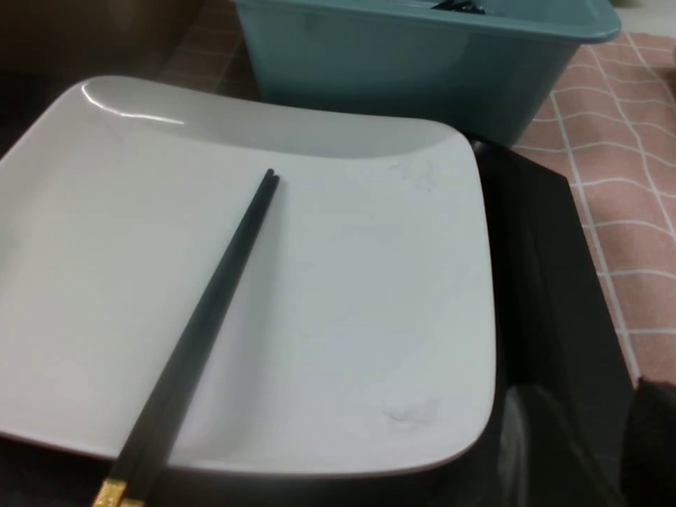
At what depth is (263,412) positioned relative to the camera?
0.257 metres

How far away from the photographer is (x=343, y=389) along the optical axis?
26.8cm

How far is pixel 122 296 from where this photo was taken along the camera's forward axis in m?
0.297

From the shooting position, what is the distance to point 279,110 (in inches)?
16.03

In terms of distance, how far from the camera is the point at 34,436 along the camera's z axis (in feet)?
0.748

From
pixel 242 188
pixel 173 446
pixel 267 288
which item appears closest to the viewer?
pixel 173 446

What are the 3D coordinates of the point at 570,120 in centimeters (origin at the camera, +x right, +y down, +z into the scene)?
(15.8, -9.1, 43.2)

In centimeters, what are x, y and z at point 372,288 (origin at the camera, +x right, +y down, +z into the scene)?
(1.7, 1.7, 31.5)

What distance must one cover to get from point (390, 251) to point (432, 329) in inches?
2.39

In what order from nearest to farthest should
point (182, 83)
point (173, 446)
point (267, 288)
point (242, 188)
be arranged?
point (173, 446)
point (267, 288)
point (242, 188)
point (182, 83)

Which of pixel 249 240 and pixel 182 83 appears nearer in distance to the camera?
pixel 249 240

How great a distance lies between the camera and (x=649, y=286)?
0.321 meters

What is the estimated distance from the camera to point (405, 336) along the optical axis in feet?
0.960

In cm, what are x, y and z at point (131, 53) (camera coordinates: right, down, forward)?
(-12.6, -12.2, 40.1)

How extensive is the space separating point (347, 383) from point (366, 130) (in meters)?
0.186

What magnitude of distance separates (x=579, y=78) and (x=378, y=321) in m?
0.291

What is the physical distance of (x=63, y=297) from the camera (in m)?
0.295

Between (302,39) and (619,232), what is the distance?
20.4 cm

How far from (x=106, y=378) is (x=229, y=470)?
0.071 m

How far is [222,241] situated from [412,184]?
0.368 feet

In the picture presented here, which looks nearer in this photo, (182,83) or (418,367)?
(418,367)

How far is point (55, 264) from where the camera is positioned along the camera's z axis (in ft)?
1.014
